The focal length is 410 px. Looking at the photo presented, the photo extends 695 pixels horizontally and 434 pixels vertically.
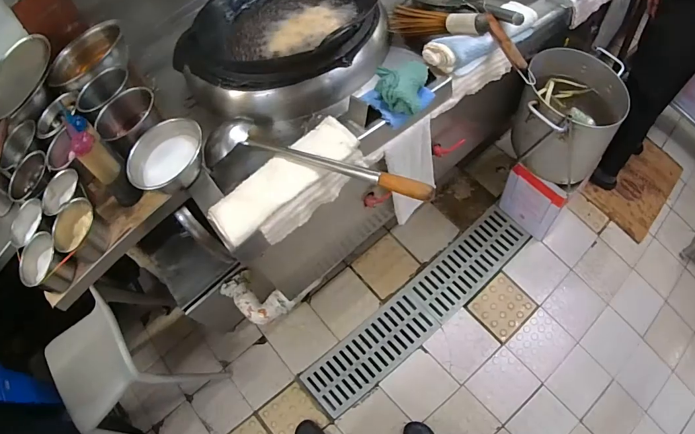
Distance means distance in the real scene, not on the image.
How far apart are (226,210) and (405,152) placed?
39.5 cm

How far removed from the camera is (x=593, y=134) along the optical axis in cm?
101.7

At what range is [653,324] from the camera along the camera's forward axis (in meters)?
1.274

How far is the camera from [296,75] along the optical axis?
0.816 m

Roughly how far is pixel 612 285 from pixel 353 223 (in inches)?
42.60

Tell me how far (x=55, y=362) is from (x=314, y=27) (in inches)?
50.29

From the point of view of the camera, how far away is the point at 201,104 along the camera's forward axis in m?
0.970

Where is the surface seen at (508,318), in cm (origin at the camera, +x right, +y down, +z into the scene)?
(59.3, 37.5, 139.5)

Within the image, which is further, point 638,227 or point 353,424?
point 638,227

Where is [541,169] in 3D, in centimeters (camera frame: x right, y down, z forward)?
(62.5, -15.9, 121.4)

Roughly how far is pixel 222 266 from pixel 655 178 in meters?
1.912

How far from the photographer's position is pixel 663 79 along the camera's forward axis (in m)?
1.610

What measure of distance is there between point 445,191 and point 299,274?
0.780 m

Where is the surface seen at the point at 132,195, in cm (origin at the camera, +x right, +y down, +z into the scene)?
(-45.9, -4.8, 78.4)

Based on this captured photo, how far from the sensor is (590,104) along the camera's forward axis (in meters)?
1.076

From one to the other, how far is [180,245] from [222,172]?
1.242ft

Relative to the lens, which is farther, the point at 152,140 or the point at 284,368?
the point at 284,368

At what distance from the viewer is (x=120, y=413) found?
136.9 centimetres

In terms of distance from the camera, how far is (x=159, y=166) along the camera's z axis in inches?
29.87

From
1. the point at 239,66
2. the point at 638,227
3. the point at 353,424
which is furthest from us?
the point at 638,227

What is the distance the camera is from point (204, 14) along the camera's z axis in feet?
3.028

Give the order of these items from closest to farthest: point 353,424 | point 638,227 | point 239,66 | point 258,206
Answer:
point 258,206
point 239,66
point 353,424
point 638,227
